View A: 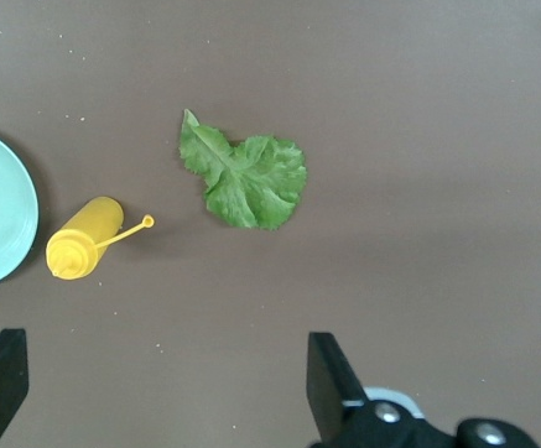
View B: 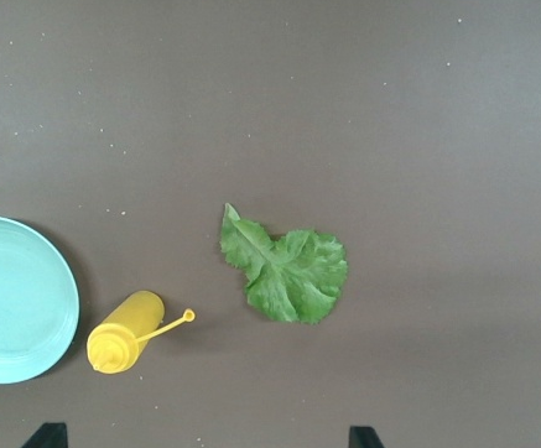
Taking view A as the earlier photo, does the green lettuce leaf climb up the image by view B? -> No
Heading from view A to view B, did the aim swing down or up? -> Up
